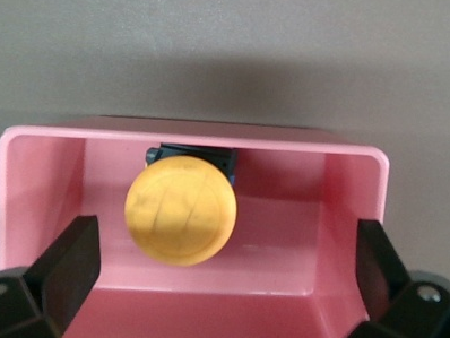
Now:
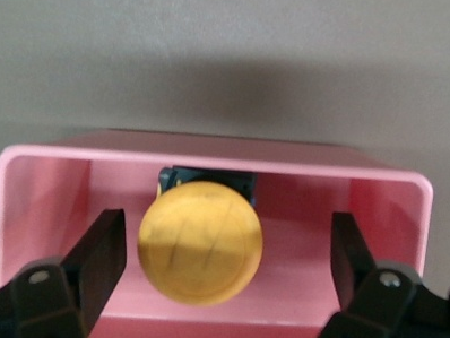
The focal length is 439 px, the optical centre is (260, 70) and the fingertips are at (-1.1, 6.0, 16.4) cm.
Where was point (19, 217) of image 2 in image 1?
[21, 192]
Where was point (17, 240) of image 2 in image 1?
[19, 214]
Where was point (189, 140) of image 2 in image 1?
[174, 122]
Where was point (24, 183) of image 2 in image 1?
[24, 160]
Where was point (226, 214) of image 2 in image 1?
[202, 183]
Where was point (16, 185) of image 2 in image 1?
[17, 163]
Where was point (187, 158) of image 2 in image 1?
[171, 137]
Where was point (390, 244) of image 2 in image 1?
[353, 211]
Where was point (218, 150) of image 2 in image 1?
[201, 131]
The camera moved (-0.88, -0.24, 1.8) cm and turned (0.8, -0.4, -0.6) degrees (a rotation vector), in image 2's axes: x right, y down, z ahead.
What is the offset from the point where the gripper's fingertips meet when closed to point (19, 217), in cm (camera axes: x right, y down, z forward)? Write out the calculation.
Match in image 1: (21, 192)
Lens distortion: small
Corrected for the turn = (21, 192) rotated by (-0.8, 0.4, 0.6) degrees = (23, 196)
Parallax in y = 196 − 217 = -21 px
Pixels from centre = 196 − 70 = 126 px
Depth = (focal length × move down − pixels from centre × move ahead) ÷ parallax = (439 × (-0.24) − 126 × 1.8) ÷ (-21) = (-105.36 − 226.8) ÷ (-21) = -332.16 ÷ (-21) = 15.8 cm
Right of the camera ≈ -8.8 cm
Down from the camera ≈ 5.4 cm
From the fingertips = (right, down, depth) − fingertips = (-8.8, 5.4, 15.8) − (-1.1, 6.0, 16.4) = (-7.7, -0.6, -0.6) cm
Would the fingertips close on that exact spot? no
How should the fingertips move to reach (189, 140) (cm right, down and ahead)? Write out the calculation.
Match in image 1: (174, 122)
Lens distortion: small
Corrected for the turn = (174, 122) rotated by (-0.8, 0.4, 0.6) degrees = (176, 127)
Parallax in x = 176 − 189 = -13 px
Pixels from centre = 176 − 260 = -84 px
Depth = (focal length × move right − pixels from centre × move ahead) ÷ parallax = (439 × (-0.88) − (-84) × 1.8) ÷ (-13) = (-386.32 − (-151.2)) ÷ (-13) = -235.12 ÷ (-13) = 18.1 cm
Right of the camera = (x − centre x) × depth ÷ focal length = (189 − 260) × 18.1 ÷ 439 = -2.9 cm
Down from the camera = (y − centre y) × depth ÷ focal length = (140 − 70) × 18.1 ÷ 439 = 2.9 cm
From the fingertips = (right, down, depth) − fingertips = (-2.9, 2.9, 18.1) − (-1.1, 6.0, 16.4) = (-1.8, -3.1, 1.7) cm
Would the fingertips close on that exact spot? no
